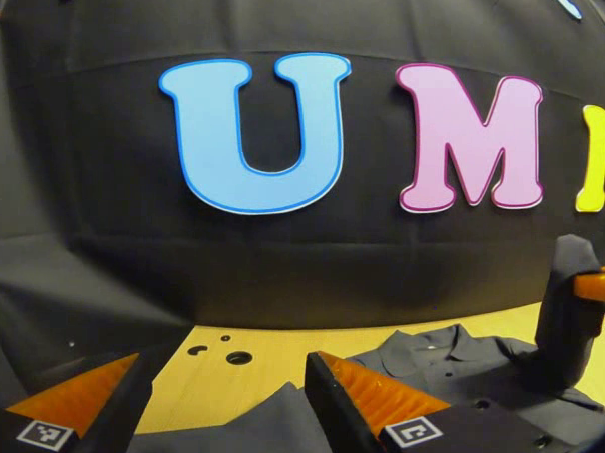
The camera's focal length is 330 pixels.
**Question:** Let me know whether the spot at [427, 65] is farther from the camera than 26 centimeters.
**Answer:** Yep

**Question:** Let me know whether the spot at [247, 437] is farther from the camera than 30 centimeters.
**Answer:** Yep

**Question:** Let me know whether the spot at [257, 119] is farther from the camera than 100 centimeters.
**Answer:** Nope

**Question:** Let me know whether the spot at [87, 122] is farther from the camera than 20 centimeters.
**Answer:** Yep

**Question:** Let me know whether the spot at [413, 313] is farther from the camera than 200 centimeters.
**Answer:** Nope

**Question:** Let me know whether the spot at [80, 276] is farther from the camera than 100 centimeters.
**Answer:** Nope

